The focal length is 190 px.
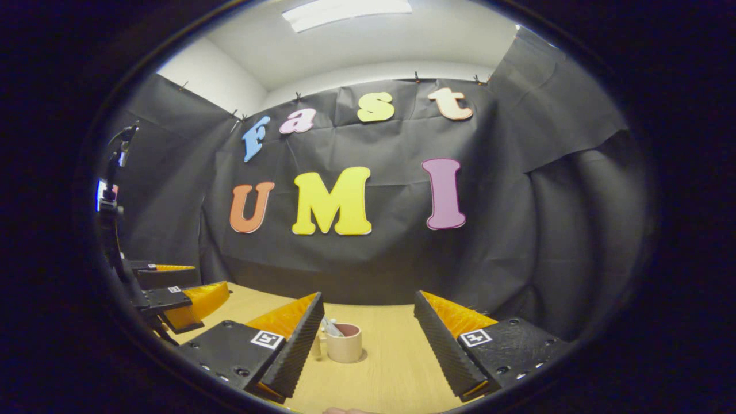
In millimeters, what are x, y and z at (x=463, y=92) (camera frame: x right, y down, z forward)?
(509, -781, 671)

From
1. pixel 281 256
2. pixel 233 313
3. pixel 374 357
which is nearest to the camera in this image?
pixel 374 357

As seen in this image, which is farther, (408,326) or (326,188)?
(326,188)

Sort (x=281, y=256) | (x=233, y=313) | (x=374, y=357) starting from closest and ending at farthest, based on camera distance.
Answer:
(x=374, y=357) → (x=233, y=313) → (x=281, y=256)

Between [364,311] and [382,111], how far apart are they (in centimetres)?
103.8

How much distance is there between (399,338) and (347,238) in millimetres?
460

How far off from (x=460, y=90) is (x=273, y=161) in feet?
3.62

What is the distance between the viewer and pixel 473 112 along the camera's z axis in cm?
65.5

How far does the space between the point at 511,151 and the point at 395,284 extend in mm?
804

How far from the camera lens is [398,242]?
69.8cm

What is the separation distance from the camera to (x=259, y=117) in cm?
98.7

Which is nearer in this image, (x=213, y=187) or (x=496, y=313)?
(x=496, y=313)

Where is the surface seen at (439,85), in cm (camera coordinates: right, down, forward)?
(40.2, -86.5, 72.7)

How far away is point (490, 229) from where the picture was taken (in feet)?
2.07

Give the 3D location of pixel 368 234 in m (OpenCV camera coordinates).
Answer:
(0.008, 0.048, 0.728)

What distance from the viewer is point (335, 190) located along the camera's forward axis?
0.78 m

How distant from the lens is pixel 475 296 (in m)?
0.62

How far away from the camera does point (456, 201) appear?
26.73 inches

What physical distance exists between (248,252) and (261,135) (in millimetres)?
808

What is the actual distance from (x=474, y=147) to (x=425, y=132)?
9.13 inches

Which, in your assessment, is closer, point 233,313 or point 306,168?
point 233,313

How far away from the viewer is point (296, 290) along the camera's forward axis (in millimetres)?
758

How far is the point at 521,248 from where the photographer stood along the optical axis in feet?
1.80
